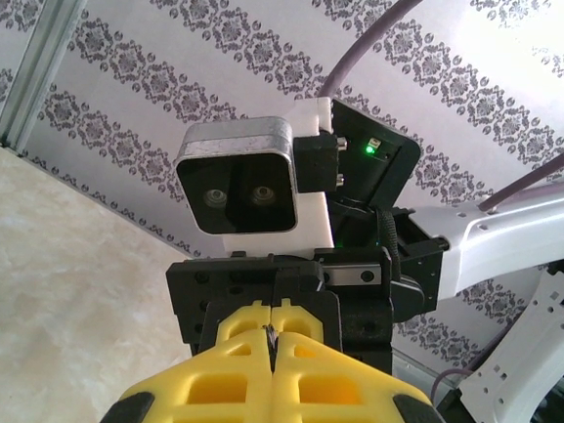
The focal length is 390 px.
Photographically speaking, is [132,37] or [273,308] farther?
[132,37]

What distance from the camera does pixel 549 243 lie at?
11.76 inches

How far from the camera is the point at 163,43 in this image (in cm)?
61.4

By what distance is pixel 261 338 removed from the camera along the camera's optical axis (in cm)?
8.6

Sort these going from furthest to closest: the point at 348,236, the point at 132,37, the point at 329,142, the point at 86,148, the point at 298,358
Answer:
the point at 86,148 → the point at 132,37 → the point at 348,236 → the point at 329,142 → the point at 298,358

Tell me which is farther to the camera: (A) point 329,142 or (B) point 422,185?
(B) point 422,185

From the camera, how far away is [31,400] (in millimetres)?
311

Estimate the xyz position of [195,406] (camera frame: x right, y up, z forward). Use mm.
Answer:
(-14, -31, 60)

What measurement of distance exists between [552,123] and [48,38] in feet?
2.769

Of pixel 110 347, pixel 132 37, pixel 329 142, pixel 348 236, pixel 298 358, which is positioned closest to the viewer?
pixel 298 358

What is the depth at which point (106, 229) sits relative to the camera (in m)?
0.570

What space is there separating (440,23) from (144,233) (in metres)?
0.578

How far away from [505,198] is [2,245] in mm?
513

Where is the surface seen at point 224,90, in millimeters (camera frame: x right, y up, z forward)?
(-96, 203, 641)

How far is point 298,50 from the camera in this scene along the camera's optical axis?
2.034 ft

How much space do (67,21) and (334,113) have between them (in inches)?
22.69

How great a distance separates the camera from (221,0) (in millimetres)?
594

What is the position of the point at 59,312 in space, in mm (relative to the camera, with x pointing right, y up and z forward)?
(-237, -107, 399)

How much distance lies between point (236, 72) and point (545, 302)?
0.529 meters

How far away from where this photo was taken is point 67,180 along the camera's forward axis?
69.0 centimetres

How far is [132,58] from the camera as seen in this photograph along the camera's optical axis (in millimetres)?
621

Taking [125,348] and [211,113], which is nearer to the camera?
[125,348]

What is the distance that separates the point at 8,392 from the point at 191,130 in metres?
0.306
